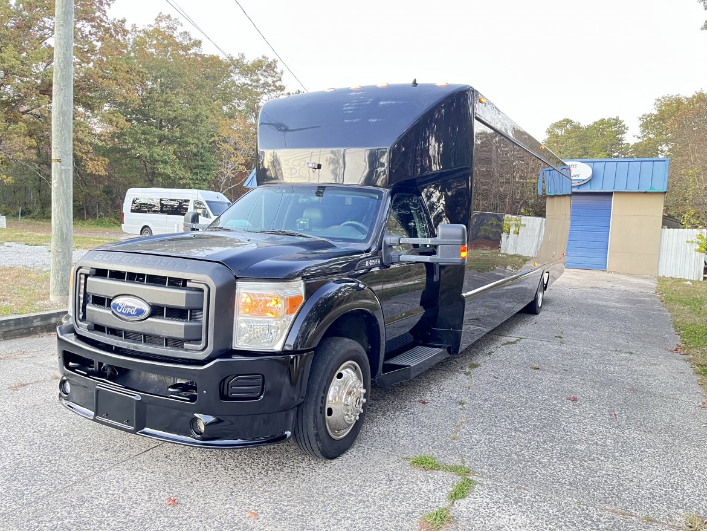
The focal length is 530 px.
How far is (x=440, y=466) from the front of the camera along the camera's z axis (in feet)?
12.0

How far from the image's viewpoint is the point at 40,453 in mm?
3609

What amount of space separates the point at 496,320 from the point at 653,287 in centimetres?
1126

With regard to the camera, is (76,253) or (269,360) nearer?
(269,360)

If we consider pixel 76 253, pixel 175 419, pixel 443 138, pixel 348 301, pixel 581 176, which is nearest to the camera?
pixel 175 419

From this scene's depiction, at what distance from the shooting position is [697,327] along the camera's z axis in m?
9.15

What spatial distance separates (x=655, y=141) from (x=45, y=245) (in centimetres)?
5282

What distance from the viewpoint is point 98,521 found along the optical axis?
2.87 m

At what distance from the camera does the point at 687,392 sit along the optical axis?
5676 millimetres

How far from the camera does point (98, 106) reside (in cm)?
2658

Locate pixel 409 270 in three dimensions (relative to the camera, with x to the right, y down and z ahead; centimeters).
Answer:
(50, 5, 471)

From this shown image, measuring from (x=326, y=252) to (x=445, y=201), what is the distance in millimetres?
2032

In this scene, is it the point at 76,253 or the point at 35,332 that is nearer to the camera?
the point at 35,332

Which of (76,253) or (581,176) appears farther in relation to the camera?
(581,176)

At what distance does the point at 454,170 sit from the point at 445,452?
2767mm

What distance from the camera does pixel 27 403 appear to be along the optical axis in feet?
14.7

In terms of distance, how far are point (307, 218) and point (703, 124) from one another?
3496 cm

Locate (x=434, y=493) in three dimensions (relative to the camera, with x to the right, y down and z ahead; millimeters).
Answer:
(503, 1411, 3293)

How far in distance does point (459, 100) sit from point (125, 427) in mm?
4099

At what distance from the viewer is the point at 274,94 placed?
4272cm

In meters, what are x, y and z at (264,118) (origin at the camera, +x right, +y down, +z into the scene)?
(-0.91, -1.51, 5.47)

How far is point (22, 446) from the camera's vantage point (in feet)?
12.1

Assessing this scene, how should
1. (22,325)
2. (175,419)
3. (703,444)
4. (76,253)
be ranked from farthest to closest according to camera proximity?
1. (76,253)
2. (22,325)
3. (703,444)
4. (175,419)
